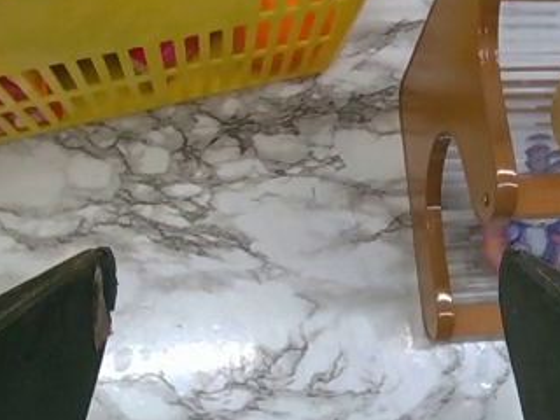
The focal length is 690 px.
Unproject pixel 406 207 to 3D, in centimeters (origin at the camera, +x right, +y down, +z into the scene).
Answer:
(9.2, -0.2, 49.1)

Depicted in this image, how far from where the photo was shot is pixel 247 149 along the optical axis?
50.1 cm

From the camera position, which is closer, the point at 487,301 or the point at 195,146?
the point at 487,301

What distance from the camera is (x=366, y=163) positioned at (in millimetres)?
500

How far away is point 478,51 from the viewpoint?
12.88 inches

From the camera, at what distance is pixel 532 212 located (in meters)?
0.32

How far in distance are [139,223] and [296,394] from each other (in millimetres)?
158

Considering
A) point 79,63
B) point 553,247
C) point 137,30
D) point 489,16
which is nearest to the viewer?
point 489,16

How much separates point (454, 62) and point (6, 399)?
1.027 feet

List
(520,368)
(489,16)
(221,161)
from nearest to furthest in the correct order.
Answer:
(520,368)
(489,16)
(221,161)

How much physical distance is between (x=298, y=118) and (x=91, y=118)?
0.15 metres

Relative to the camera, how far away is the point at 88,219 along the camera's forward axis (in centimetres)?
48.3

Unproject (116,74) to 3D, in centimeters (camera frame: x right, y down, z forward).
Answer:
(-10.1, -8.5, 43.3)

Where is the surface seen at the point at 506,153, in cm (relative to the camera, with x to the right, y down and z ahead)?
(10.7, -2.7, 31.5)

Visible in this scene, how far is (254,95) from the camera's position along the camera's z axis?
0.52 metres

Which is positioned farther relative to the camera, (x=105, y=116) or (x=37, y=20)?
(x=105, y=116)

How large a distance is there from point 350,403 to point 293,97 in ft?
0.73

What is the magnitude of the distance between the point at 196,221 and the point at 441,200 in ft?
0.58

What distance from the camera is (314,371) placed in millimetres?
455

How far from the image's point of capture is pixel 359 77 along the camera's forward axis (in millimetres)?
521

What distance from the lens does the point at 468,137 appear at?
348 millimetres

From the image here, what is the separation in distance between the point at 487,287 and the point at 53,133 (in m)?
0.33

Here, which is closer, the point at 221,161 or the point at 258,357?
the point at 258,357
